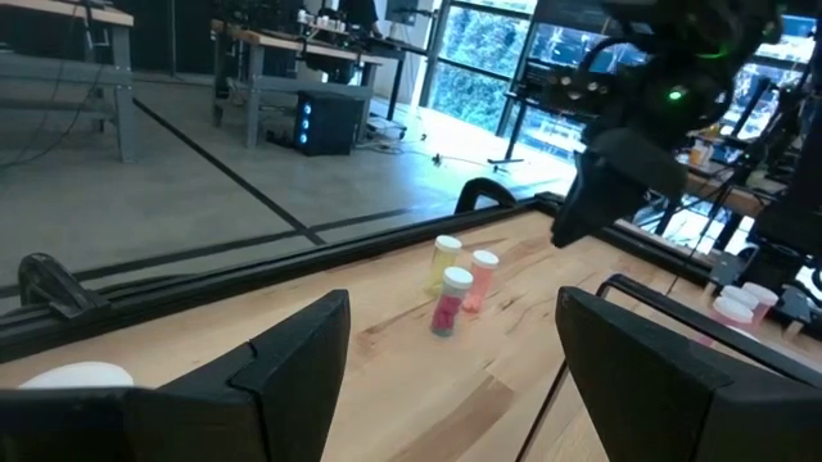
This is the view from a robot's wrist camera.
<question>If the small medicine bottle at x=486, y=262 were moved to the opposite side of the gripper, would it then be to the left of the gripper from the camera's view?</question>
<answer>Yes</answer>
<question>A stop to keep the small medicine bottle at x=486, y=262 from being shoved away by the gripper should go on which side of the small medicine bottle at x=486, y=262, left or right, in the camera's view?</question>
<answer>Right</answer>
